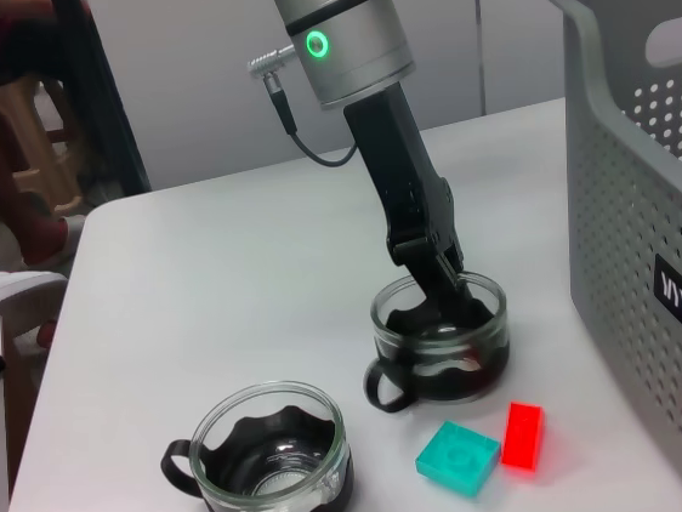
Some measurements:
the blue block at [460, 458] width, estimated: 0.033 meters
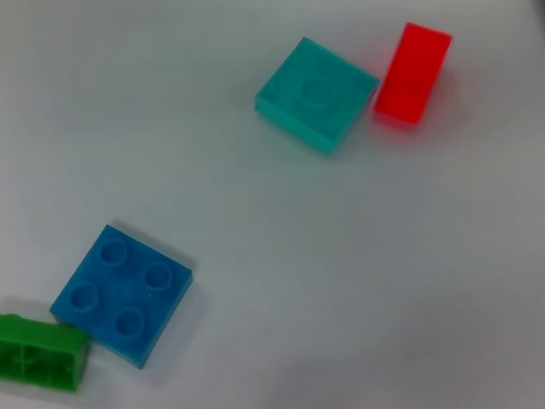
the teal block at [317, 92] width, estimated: 0.032 meters
